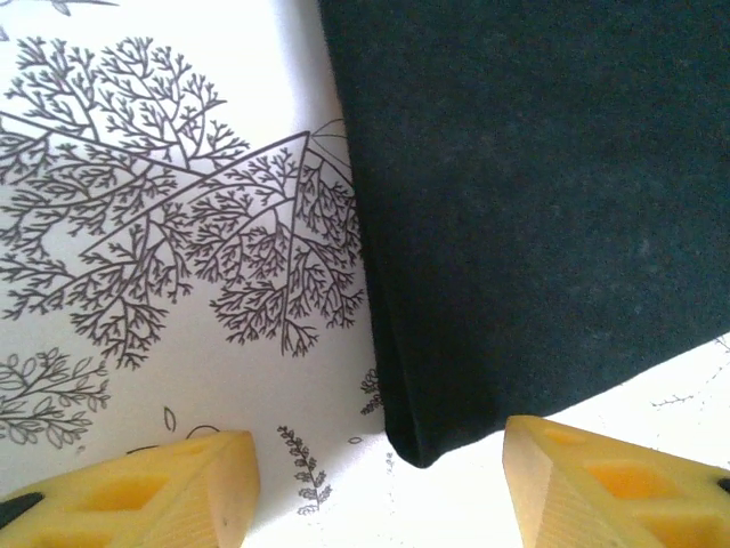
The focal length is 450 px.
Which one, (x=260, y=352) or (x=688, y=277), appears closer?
(x=260, y=352)

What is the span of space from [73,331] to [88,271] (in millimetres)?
11

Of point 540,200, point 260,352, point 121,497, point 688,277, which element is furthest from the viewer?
point 688,277

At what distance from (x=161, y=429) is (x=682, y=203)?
0.503 ft

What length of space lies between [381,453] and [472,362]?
0.103 ft

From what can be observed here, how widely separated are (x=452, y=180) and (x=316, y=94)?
3.6 cm

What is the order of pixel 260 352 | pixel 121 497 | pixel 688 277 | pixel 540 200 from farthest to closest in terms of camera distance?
pixel 688 277 → pixel 540 200 → pixel 260 352 → pixel 121 497

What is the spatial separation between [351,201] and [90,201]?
0.167 ft

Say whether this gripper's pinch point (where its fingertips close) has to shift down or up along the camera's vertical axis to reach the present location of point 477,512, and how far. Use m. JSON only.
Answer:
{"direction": "down", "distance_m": 0.029}

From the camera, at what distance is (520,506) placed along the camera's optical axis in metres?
0.085

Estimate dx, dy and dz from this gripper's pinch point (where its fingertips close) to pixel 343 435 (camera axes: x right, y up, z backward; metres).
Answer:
(-0.008, -0.002, -0.007)

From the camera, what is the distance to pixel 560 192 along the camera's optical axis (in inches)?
4.48

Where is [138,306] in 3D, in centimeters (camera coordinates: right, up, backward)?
(-4.3, -0.6, -8.2)

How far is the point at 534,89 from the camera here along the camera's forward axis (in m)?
0.112

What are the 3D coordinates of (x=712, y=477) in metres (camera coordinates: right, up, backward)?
(0.050, -0.030, -0.064)

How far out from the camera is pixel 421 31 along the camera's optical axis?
101 mm

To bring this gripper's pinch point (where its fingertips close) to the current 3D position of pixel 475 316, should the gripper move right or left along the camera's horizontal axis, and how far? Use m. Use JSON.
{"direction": "right", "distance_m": 0.025}

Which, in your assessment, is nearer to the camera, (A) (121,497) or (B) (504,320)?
(A) (121,497)

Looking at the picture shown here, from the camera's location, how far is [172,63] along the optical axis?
83mm

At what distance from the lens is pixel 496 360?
4.46 inches

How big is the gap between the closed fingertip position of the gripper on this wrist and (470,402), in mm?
30

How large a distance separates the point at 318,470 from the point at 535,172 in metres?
0.089

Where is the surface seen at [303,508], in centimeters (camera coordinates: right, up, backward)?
(-1.4, -5.2, -9.8)

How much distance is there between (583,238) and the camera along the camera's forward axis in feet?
0.383

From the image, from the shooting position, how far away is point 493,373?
0.113 metres

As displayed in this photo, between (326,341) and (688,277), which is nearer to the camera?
(326,341)

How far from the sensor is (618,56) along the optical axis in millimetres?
124
